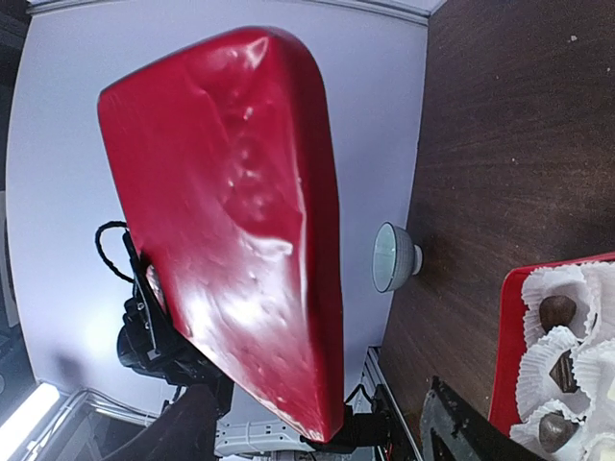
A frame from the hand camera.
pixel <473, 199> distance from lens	36.8 centimeters
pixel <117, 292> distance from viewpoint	62.2 centimeters
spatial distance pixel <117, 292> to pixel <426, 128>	70.6 centimeters
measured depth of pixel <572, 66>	19.7 centimeters
